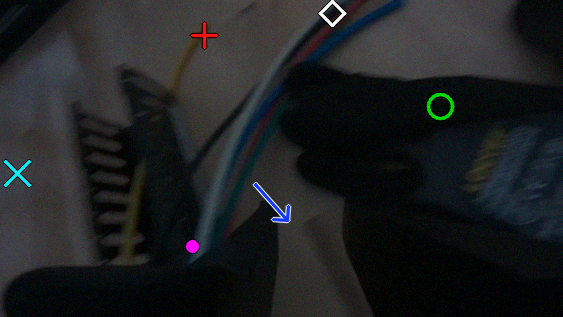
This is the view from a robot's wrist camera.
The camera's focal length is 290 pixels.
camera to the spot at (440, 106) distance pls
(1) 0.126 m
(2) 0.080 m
1

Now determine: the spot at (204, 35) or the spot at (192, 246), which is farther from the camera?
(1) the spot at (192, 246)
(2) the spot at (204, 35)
2

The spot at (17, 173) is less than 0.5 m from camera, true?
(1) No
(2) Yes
2

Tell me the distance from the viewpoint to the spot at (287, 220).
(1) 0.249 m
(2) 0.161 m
2

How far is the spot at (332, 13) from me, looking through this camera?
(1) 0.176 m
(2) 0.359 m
1

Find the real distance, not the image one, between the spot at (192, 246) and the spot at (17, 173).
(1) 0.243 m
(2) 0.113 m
1

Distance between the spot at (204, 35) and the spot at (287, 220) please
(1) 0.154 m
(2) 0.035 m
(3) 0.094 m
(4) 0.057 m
1

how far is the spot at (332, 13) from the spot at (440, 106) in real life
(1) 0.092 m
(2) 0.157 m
1

